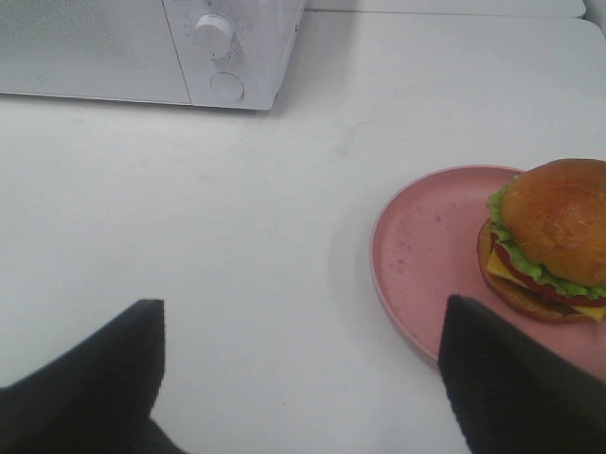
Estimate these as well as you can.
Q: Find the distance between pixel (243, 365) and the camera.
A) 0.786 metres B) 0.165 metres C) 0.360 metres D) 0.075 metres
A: C)
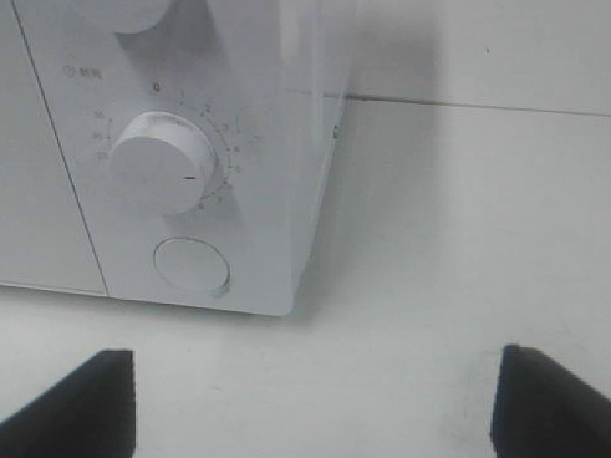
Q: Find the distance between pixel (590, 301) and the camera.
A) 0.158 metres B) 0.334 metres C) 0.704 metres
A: B)
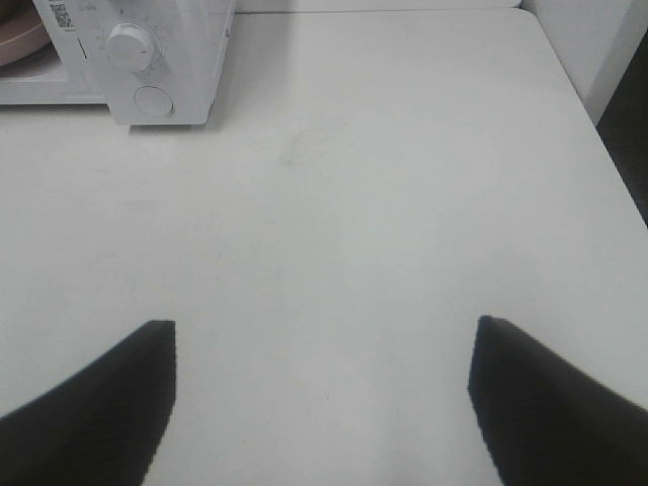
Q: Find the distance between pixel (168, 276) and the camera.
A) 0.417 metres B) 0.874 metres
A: A)
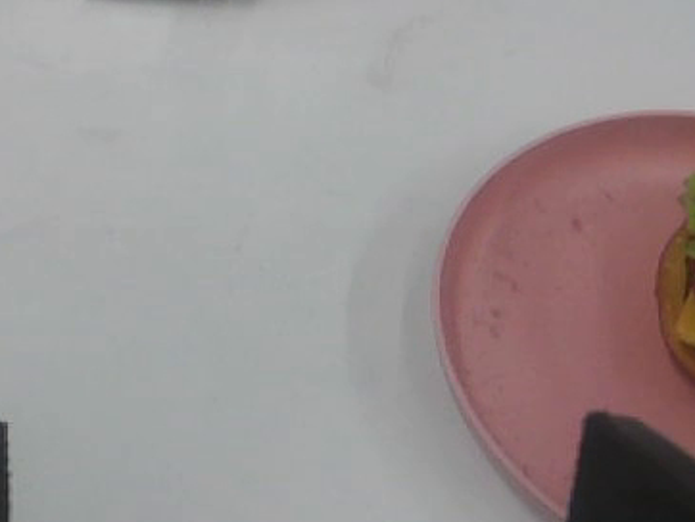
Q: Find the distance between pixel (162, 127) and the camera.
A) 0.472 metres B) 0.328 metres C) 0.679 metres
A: A)
